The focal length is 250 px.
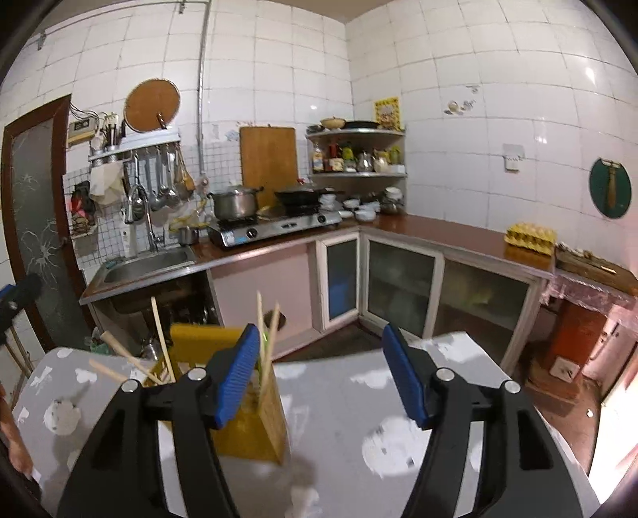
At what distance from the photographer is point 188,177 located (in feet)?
4.086

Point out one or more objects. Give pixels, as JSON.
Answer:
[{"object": "egg tray", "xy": [530, 235]}]

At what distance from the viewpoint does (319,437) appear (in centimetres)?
27.1

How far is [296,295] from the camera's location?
54.52 inches

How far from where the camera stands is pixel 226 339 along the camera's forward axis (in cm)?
24.9

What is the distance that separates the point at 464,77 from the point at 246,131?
5.049ft

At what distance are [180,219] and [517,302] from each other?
1.819 metres

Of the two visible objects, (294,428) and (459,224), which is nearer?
(294,428)

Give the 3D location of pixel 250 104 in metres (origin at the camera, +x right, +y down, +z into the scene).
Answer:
(-0.477, -1.087, 1.396)

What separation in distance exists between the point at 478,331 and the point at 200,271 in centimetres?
137.5

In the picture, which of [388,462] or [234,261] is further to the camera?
[234,261]

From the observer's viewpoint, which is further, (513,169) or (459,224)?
(459,224)

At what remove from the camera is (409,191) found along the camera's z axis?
174.5 cm

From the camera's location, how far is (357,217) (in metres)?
1.605

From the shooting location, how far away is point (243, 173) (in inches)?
58.95

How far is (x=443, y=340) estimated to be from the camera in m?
0.436

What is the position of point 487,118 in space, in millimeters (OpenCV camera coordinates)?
(1053, -902, 1075)

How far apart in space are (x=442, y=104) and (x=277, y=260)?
1519 millimetres
